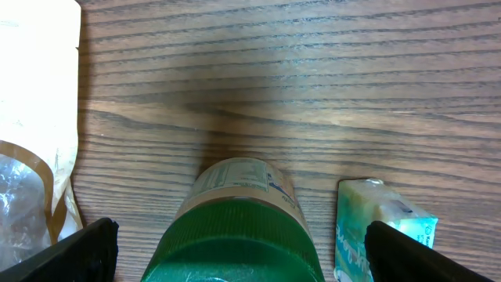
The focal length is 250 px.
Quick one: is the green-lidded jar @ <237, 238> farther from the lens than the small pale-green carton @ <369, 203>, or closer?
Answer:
closer
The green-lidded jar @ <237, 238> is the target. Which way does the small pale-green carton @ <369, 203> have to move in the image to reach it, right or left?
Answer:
left
